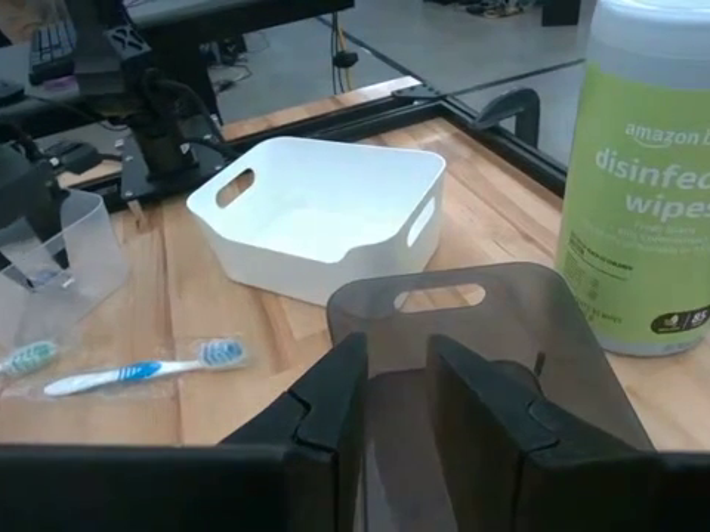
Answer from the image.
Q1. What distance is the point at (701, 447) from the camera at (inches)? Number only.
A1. 10.6

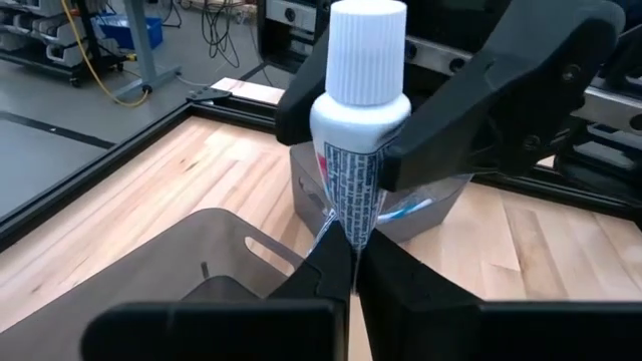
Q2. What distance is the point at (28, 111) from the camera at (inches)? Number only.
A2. 83.1

